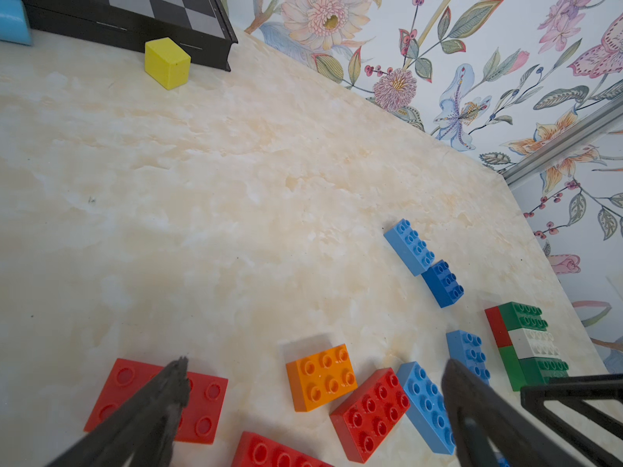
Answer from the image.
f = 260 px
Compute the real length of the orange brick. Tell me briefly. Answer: Looks like 0.049 meters.
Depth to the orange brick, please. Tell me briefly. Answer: Close to 0.193 meters.
